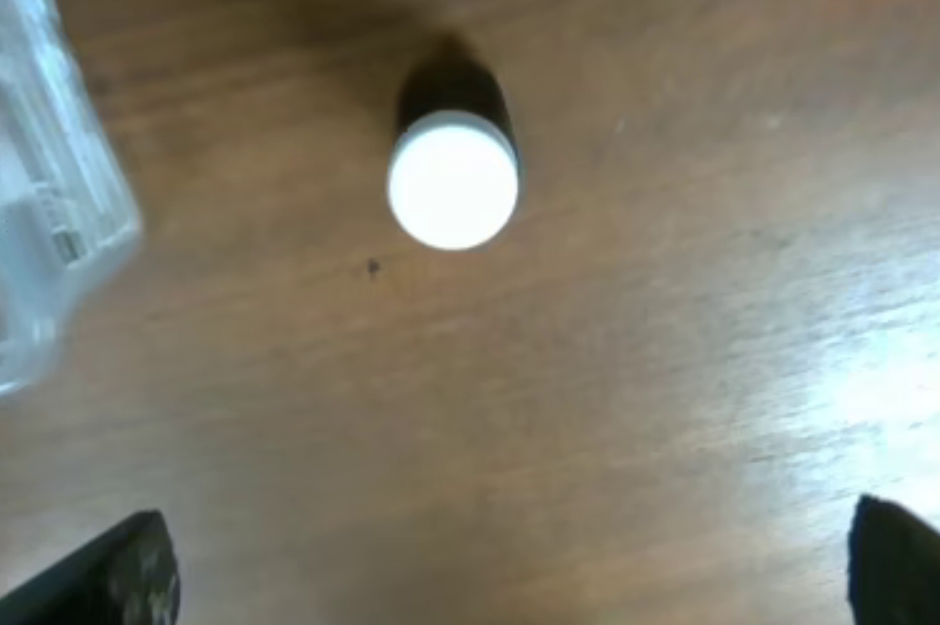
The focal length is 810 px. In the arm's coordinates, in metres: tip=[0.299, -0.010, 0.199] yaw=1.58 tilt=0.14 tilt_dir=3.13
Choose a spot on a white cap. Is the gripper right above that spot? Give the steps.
White cap: at (456, 171)
Spot straight below the gripper: (481, 190)
Gap right in the picture ≈ -0.006 m
Gap up in the picture ≈ 0.028 m
Picture right, in the arm's axes = (cos(yaw), sin(yaw)) = (cos(1.58), sin(1.58)) = (-0.009, 1.000)
Picture up, in the arm's axes = (-sin(yaw), cos(yaw)) = (-1.000, -0.009)
Move = gap right * picture right + gap up * picture up = -0.006 * (-0.009, 1.000) + 0.028 * (-1.000, -0.009) = (-0.028, -0.006) m
Goal = tip + move = (0.299, -0.010) + (-0.028, -0.006) = (0.271, -0.016) m
Length of the move = sqrt((-0.028)^2 + (-0.006)^2) = 0.029 m
Lined up (within 0.02 m)? 0.029 >= 0.02, so no
